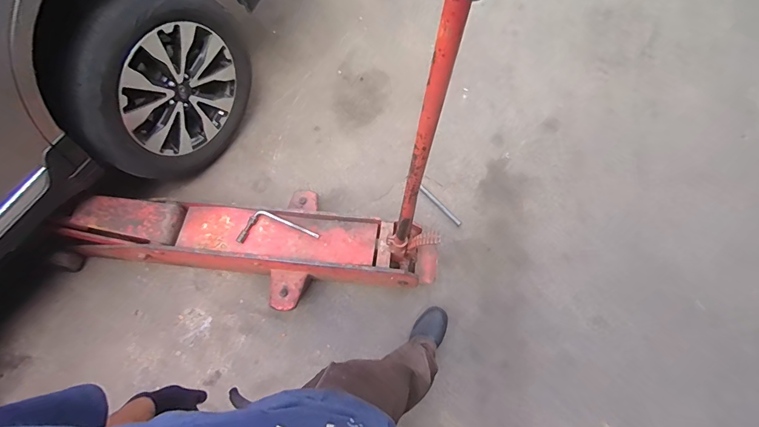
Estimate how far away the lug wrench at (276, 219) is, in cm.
139.3
